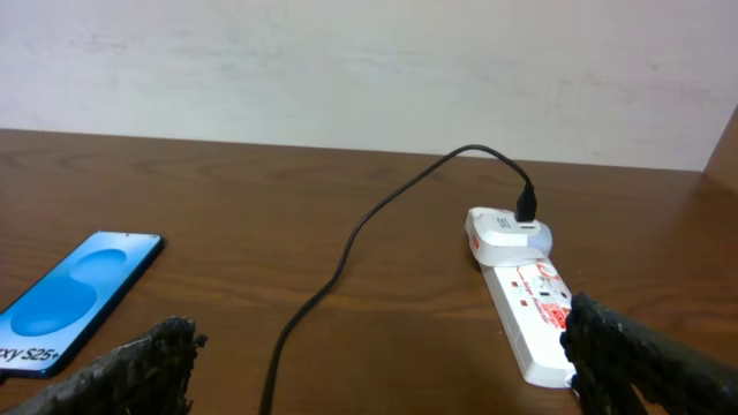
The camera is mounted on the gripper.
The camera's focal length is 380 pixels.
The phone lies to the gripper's left.
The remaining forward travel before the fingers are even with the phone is 15 cm.
